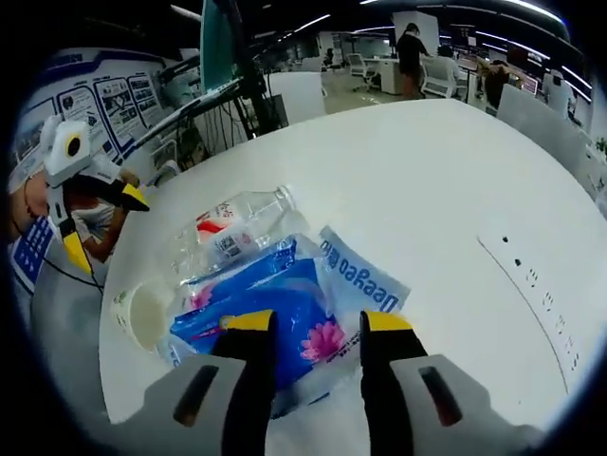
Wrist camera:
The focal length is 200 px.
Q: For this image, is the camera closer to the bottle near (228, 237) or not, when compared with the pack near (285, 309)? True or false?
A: False
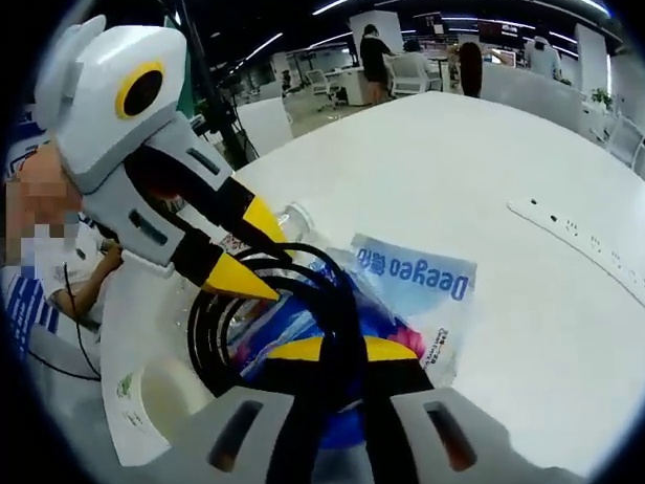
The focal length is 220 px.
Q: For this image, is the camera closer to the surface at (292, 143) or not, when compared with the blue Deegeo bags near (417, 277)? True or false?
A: False
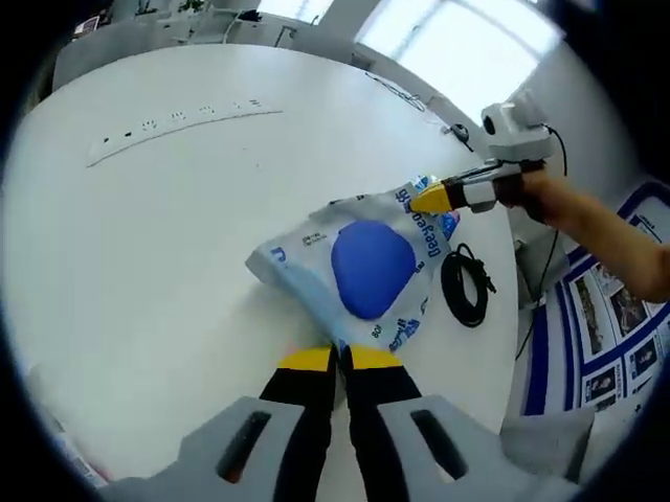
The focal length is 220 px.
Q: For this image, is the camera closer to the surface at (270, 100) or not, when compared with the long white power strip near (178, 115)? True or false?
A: False
